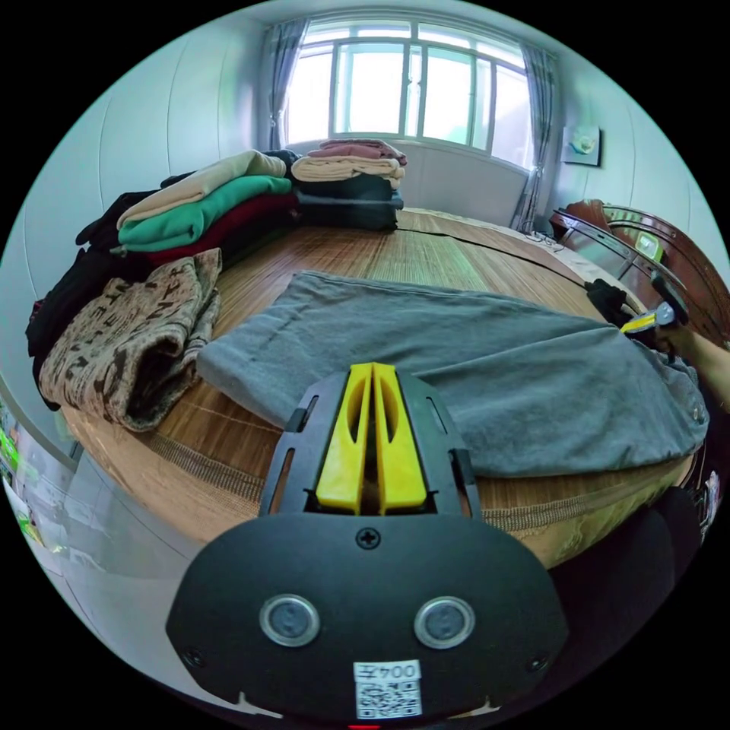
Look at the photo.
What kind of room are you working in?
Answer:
a bedroom
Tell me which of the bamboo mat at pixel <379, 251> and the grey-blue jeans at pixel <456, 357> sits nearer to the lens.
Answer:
grey-blue jeans
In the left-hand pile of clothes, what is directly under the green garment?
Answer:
a dark red garment
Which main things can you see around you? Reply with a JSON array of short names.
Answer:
["grey-blue trousers", "brown lettered garment", "stacks of folded clothes", "bamboo mat", "window", "curtains", "wall picture", "wooden headboard"]
